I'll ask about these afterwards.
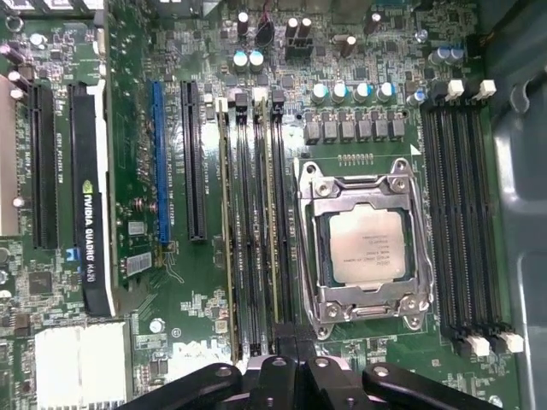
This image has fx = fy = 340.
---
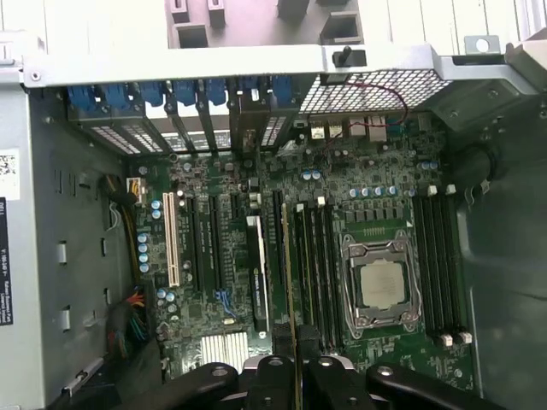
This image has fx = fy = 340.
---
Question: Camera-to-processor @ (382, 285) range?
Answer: 33 cm

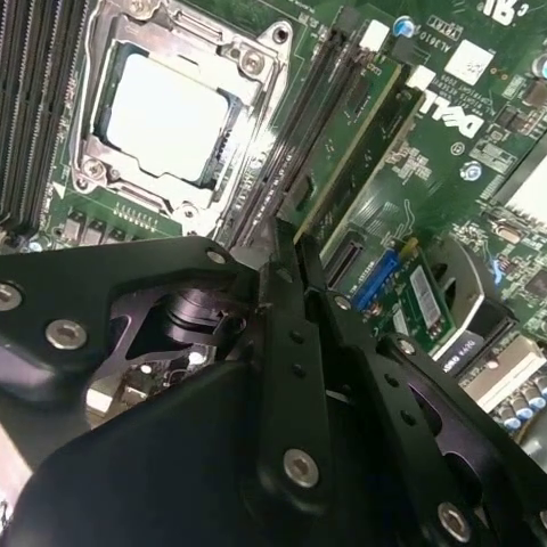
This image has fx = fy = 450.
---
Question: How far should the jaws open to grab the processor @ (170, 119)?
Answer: 4 cm

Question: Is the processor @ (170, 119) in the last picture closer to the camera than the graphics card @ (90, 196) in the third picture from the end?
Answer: no

